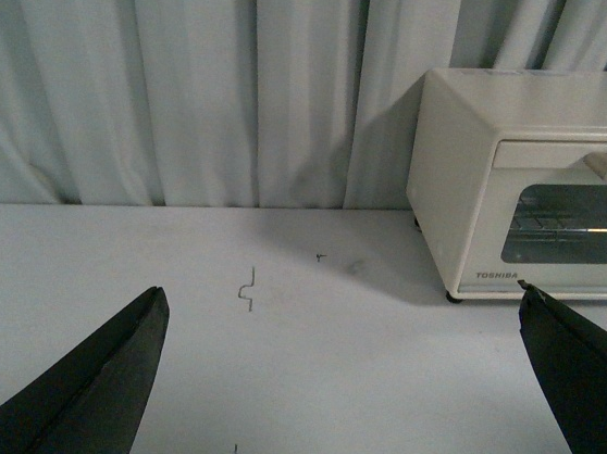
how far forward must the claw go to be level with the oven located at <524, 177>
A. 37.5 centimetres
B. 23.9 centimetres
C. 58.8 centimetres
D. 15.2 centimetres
B.
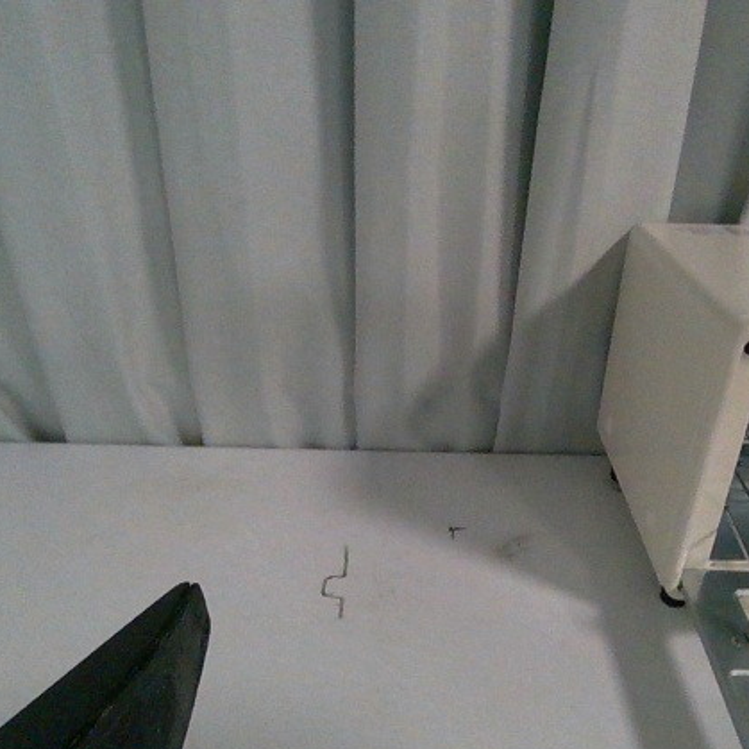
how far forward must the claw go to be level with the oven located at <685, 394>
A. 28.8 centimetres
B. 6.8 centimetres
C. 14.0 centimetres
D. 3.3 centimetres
A.
